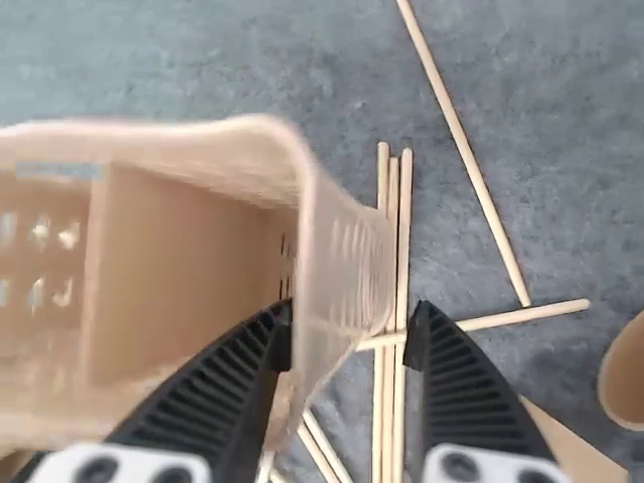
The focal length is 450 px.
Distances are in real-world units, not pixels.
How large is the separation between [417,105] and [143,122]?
174 mm

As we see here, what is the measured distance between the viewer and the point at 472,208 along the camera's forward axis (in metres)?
0.25

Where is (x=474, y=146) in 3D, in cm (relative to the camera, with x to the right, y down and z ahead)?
(7.8, -5.2, 24.9)

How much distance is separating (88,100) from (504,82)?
262mm

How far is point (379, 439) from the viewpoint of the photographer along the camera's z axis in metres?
0.25

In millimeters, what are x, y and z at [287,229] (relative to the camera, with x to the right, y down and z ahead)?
(-27, -7, 268)

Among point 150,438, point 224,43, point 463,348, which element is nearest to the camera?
point 150,438

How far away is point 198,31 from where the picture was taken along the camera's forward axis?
0.29 m

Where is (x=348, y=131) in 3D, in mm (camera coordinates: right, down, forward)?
(10, -65, 266)

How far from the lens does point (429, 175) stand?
0.25 meters

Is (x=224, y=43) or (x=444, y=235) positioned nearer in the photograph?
(x=444, y=235)

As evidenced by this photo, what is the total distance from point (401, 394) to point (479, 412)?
17.2 centimetres

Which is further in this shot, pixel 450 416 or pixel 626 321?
pixel 626 321

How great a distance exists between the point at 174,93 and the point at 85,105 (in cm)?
6.6

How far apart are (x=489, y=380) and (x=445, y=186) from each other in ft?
0.56

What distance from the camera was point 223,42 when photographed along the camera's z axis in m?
0.28

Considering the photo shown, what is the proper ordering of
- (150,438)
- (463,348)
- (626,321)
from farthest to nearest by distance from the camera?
(626,321), (463,348), (150,438)

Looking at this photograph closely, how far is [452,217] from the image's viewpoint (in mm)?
251

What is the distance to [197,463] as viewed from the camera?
7.6cm

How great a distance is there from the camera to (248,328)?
0.12 metres

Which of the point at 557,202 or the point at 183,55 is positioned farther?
the point at 183,55

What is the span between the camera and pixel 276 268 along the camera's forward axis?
0.882 ft

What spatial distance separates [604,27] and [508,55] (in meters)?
0.05
